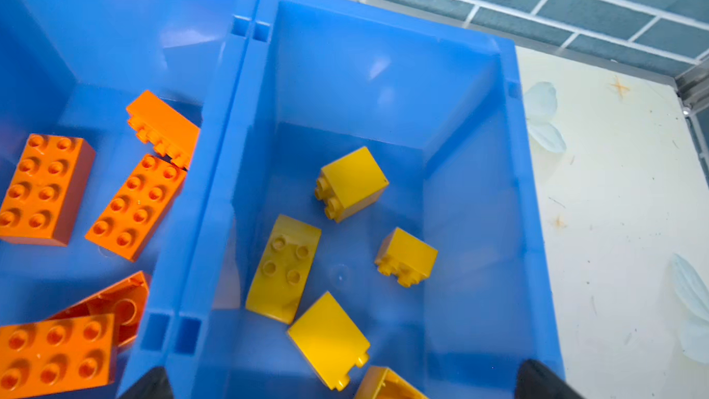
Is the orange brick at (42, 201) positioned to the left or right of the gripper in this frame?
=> Left
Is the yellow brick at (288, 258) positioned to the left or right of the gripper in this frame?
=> Left
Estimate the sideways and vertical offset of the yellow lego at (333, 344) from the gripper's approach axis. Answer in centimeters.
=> Left 0.2 cm / down 8.5 cm
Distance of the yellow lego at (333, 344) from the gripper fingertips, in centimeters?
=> ~11.6 cm
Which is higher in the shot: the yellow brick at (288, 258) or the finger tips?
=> The yellow brick at (288, 258)
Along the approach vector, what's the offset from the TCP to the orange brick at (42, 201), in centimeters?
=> ~11.7 cm
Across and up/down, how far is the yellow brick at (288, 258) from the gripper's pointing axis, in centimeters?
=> Left 3.2 cm / down 6.0 cm
